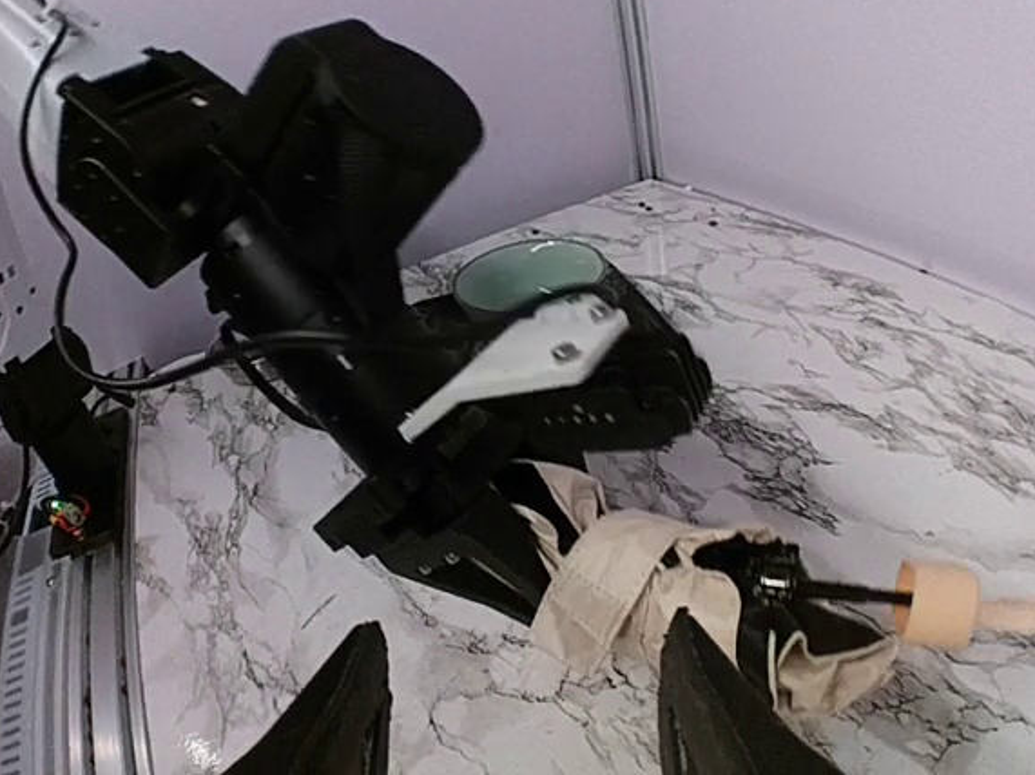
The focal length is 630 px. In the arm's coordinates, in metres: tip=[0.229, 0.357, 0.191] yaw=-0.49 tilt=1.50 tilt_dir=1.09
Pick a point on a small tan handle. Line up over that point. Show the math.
Small tan handle: pixel (939, 600)
Spot straight below the gripper: below the image
Gap right in the image ≈ 0.117 m
Gap up in the image ≈ 0.033 m
Image right, in the arm's axes = (cos(yaw), sin(yaw)) = (cos(-0.49), sin(-0.49)) = (0.882, -0.471)
Image up, in the arm's axes = (-sin(yaw), cos(yaw)) = (0.471, 0.882)
Move = gap right × image right + gap up × image up = 0.117 × (0.882, -0.471) + 0.033 × (0.471, 0.882) = (0.119, -0.026) m
Goal = tip + move = (0.229, 0.357) + (0.119, -0.026) = (0.348, 0.331) m
Distance to move = √(0.119² + (-0.026)²) = 0.122 m
Lined up to begin with (within 0.02 m)? 0.122 ≥ 0.02, so no
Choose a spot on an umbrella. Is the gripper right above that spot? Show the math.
Umbrella: pixel (651, 574)
Spot straight below the gripper: below the image
Gap right in the image ≈ 0.030 m
Gap up in the image ≈ 0.071 m
Image right, in the arm's axes = (cos(yaw), sin(yaw)) = (cos(-0.49), sin(-0.49)) = (0.882, -0.471)
Image up, in the arm's axes = (-sin(yaw), cos(yaw)) = (0.471, 0.882)
Move = gap right × image right + gap up × image up = 0.030 × (0.882, -0.471) + 0.071 × (0.471, 0.882) = (0.060, 0.048) m
Goal = tip + move = (0.229, 0.357) + (0.060, 0.048) = (0.289, 0.405) m
Distance to move = √(0.060² + 0.048²) = 0.077 m
Lined up (within 0.02 m)? 0.077 ≥ 0.02, so no
